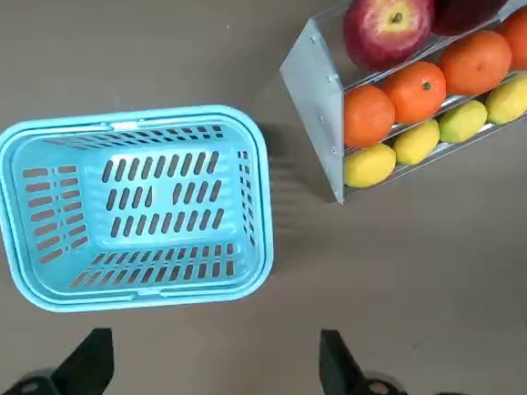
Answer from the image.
Input: How long is a straight line from the fingertips to the apple at (386, 29)?
Output: 11.9 in.
